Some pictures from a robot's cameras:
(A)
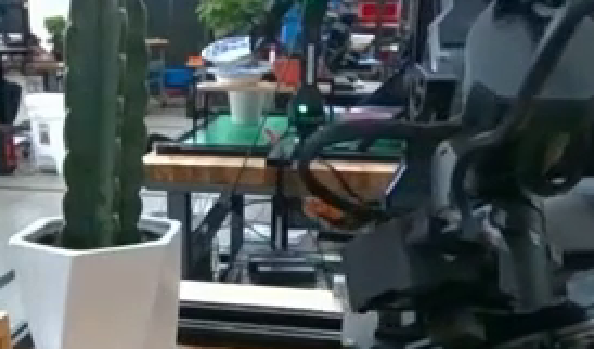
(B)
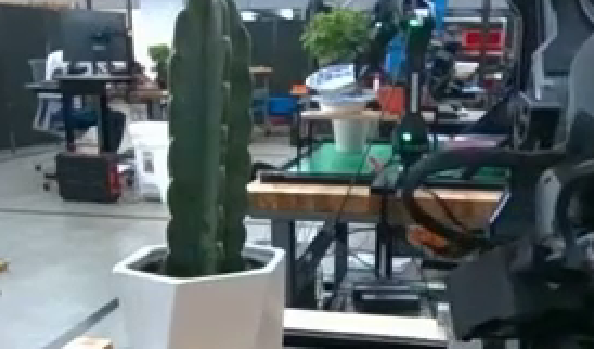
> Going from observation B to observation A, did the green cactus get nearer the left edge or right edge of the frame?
left edge
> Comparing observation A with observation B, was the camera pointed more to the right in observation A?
yes
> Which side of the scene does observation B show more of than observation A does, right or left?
left
